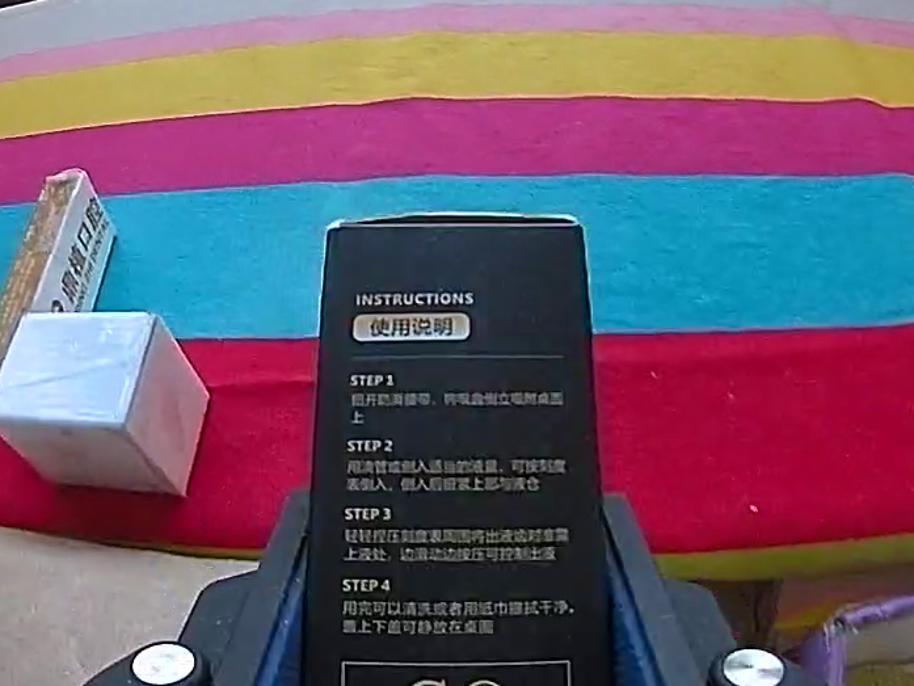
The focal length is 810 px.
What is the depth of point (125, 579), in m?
0.188
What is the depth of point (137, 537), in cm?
19.7
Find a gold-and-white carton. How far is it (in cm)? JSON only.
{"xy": [62, 268], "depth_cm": 22.6}
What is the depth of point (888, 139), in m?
0.268
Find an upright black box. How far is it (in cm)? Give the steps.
Pixel: (455, 484)
Edges: (310, 518), (602, 514)
Span in pixels = √((602 - 310)² + (518 - 514)²) = 292 px
Actual span ≈ 3.7 cm
Depth = focal length · actual span / span in pixels = 810 · 3.7 / 292 = 10.3 cm
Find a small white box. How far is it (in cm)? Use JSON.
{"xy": [101, 399], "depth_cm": 17.7}
